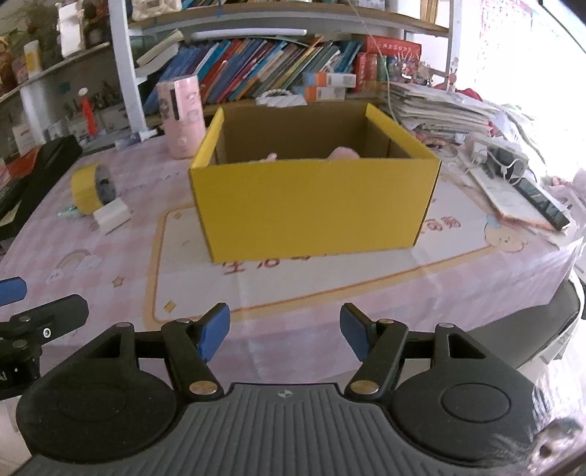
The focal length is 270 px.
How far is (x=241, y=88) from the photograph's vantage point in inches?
26.78

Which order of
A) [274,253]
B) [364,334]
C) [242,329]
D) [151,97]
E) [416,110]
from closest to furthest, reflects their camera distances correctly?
[364,334] → [242,329] → [274,253] → [416,110] → [151,97]

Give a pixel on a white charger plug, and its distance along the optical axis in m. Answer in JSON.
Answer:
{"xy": [112, 214], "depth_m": 0.339}

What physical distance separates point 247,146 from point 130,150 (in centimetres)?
36.8

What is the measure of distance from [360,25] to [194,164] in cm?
87.9

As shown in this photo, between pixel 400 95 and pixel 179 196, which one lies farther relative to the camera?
pixel 400 95

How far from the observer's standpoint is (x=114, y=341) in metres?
0.072

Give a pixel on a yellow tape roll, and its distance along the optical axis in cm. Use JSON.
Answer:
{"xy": [88, 189], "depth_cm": 32.8}

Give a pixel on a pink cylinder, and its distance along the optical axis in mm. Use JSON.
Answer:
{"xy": [181, 117], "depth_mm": 449}

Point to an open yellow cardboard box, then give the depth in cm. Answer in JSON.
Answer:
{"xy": [311, 209], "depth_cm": 25.7}

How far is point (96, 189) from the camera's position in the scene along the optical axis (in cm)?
33.3

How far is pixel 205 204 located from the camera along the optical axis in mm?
242

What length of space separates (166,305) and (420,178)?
0.285 m

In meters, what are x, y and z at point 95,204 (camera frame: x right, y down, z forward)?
(-0.286, -0.059, 0.345)

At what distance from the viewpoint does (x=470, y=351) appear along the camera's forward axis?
6.6cm

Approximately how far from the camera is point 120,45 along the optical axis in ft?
1.464

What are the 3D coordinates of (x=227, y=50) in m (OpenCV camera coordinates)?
(-0.148, -0.521, 0.597)

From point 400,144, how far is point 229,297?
0.874 feet

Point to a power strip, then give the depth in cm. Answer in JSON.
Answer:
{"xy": [502, 161], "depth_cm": 41.7}

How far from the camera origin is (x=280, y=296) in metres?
0.264

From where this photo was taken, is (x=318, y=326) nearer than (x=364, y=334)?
No

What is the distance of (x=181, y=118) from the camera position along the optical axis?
0.450 meters
